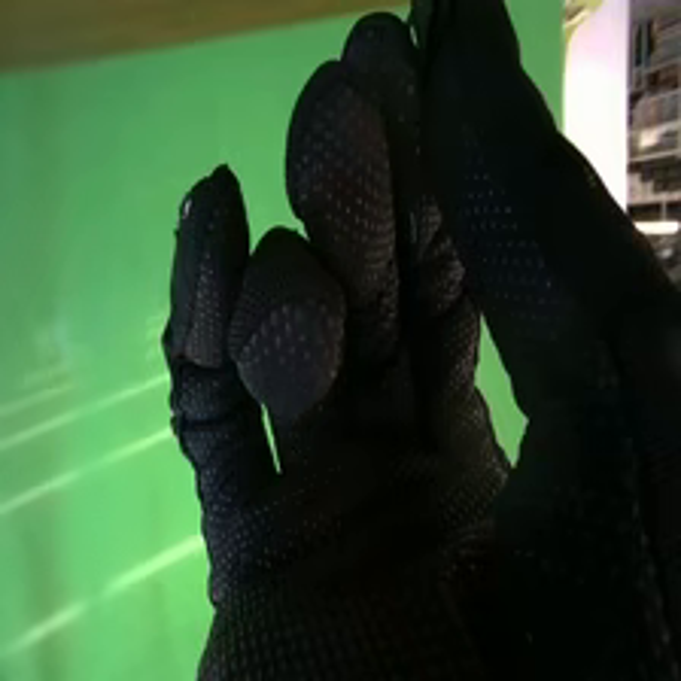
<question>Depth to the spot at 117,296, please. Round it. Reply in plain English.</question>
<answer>72 centimetres, roughly.</answer>
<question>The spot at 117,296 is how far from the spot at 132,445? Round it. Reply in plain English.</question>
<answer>Roughly 19 centimetres in a straight line.</answer>
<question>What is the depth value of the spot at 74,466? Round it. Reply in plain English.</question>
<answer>The spot at 74,466 sits about 74 centimetres away.</answer>
